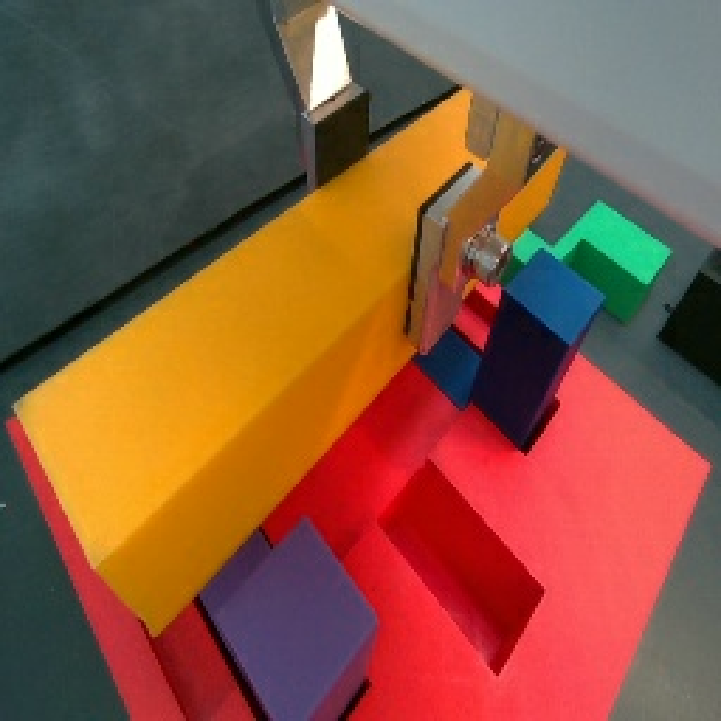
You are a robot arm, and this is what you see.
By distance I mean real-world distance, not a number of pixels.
What distance is there between the spot at <223, 319> and the spot at <187, 550>?
4.1 centimeters
Which is the closer of the two, the spot at <688, 308> or the spot at <187, 550>?
The spot at <187, 550>
What's the distance from my viewpoint to the spot at <666, 635>?
22.0 centimeters
How far is the spot at <204, 294> from the spot at <688, 308>?
32.4 centimeters
Measure the straight-line distance from the spot at <299, 623> to the spot at <350, 299>.
6.2 centimeters
